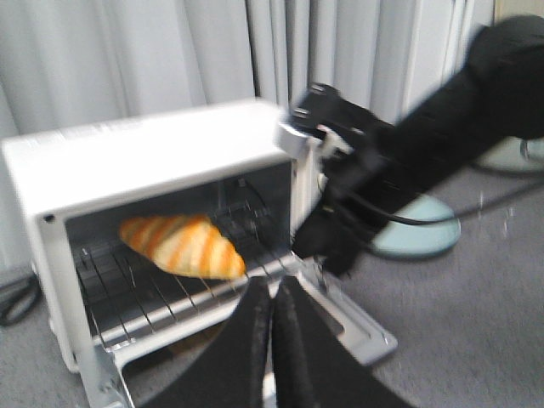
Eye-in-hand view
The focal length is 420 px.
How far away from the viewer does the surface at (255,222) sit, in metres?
0.613 metres
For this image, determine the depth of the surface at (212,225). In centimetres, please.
48.4 centimetres
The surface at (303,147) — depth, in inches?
12.1 inches
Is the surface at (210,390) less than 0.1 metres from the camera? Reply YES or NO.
YES
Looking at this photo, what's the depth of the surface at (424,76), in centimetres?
101.3 centimetres
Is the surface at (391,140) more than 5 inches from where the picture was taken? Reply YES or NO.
YES
